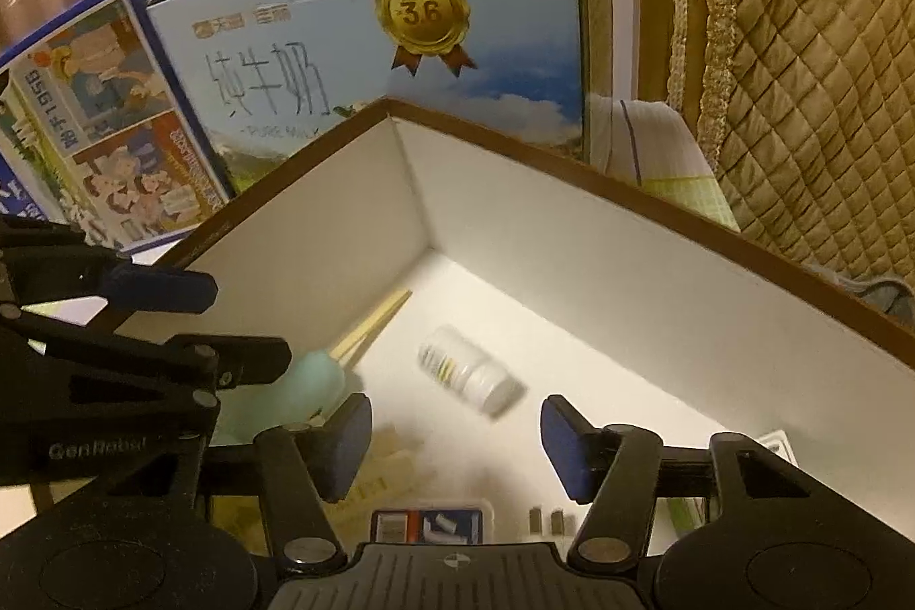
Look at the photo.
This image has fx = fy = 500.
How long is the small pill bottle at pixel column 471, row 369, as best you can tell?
roughly 2.3 inches

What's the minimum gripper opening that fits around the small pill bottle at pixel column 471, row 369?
roughly 1.1 inches

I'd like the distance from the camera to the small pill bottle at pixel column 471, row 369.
roughly 9.9 inches

